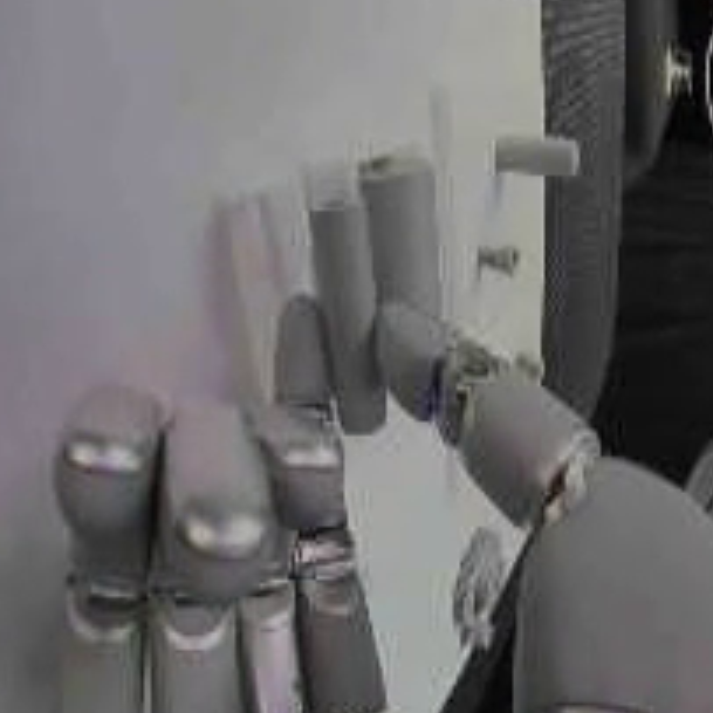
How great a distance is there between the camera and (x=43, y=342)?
0.322ft

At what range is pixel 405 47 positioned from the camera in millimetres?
189

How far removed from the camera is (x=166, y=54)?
113mm

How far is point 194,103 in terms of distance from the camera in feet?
0.399

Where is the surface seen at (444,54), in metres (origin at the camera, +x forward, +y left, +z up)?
(0.211, -0.040, 0.117)

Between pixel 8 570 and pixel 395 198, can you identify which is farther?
pixel 395 198

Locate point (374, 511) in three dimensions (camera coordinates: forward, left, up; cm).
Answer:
(20.6, -0.8, -5.5)

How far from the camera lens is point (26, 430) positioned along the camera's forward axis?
0.096 meters

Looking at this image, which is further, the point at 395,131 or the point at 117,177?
the point at 395,131

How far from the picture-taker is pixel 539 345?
37.1 cm

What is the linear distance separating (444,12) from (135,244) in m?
0.173

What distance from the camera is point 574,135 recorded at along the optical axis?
0.408m

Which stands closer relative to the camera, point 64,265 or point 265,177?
point 64,265

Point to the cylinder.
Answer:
[352, 279]

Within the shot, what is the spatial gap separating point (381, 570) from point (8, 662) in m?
0.166

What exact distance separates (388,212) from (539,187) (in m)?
0.237

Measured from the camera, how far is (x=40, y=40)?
8.8 centimetres

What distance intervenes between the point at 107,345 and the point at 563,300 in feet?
1.404
